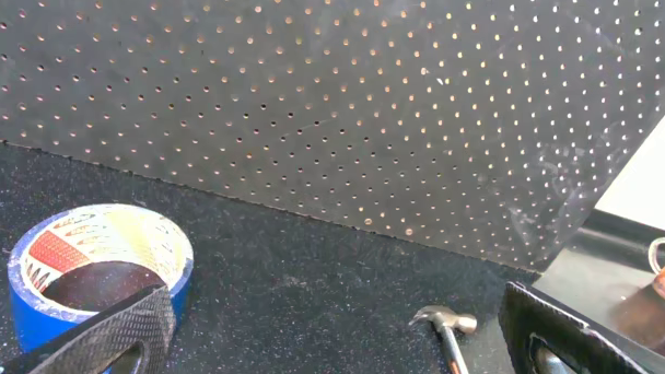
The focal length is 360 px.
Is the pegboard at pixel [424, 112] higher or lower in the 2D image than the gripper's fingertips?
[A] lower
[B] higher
B
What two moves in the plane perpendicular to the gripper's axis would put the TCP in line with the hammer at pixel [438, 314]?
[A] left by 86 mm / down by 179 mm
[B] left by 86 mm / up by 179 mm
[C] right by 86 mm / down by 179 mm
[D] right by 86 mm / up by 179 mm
C
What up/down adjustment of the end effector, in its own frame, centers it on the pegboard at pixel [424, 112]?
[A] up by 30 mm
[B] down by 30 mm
B
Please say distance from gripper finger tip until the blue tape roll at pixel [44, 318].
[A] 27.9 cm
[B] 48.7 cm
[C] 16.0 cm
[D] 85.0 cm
C
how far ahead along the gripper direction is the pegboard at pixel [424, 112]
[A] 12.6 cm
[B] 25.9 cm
B
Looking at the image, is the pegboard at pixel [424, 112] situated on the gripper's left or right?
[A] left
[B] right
B
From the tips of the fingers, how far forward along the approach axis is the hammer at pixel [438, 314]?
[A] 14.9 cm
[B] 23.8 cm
A
